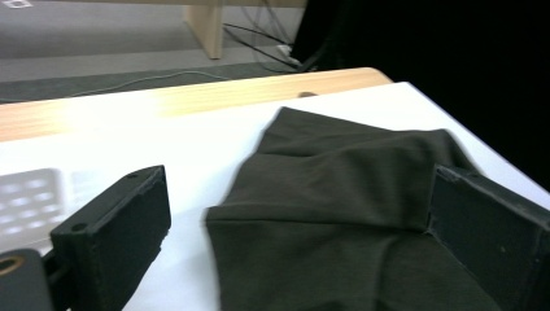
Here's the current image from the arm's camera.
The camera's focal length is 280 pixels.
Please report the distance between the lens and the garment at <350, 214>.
Around 214 mm.
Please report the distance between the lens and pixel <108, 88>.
Around 1415 mm.
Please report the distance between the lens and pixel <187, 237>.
Around 282 mm.
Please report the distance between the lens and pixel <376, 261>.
Around 200 mm.
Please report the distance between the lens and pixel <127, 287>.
Around 68 mm.
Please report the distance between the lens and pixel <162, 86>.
Around 1519 mm.
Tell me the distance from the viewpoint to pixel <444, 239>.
Around 82 mm.
